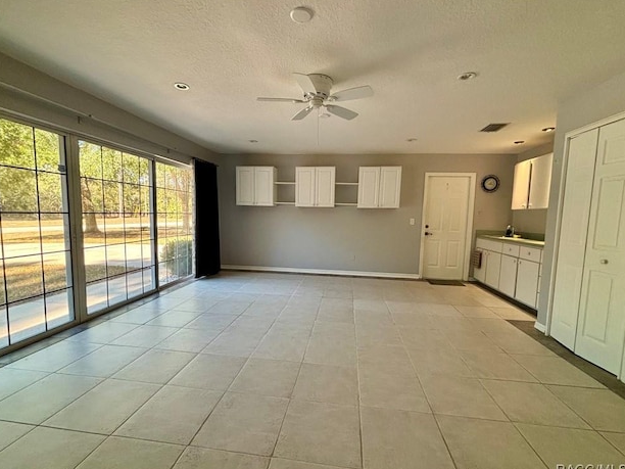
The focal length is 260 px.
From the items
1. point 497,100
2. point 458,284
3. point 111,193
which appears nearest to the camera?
point 497,100

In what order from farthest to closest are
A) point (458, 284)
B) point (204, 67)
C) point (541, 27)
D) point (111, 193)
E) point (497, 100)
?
point (458, 284) > point (111, 193) > point (497, 100) > point (204, 67) > point (541, 27)

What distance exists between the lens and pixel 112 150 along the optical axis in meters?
3.35

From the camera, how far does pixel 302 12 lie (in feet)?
5.29

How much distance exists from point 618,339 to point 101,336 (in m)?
4.66

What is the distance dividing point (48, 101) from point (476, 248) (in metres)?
6.45

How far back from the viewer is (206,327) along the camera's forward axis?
2937 millimetres

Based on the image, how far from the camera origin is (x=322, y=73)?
7.54 feet

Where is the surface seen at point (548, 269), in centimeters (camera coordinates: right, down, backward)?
(265, 39, -294)

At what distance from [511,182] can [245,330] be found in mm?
5439

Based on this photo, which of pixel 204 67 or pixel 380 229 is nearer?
pixel 204 67

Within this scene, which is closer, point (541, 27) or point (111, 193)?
point (541, 27)

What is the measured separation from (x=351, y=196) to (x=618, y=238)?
383cm

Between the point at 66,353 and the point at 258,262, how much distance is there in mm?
3699

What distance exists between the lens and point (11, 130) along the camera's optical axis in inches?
92.0

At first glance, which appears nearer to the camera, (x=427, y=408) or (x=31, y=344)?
(x=427, y=408)

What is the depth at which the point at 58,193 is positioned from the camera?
2721 mm

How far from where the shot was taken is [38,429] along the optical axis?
152 cm

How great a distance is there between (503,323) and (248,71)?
12.9 ft

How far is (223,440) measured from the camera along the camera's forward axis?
4.83 ft

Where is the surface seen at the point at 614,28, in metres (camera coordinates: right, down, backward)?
(1.92, -1.31, -1.69)

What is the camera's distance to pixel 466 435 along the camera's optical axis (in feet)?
5.02

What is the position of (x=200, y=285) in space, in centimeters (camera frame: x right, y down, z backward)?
(-196, 90, -462)
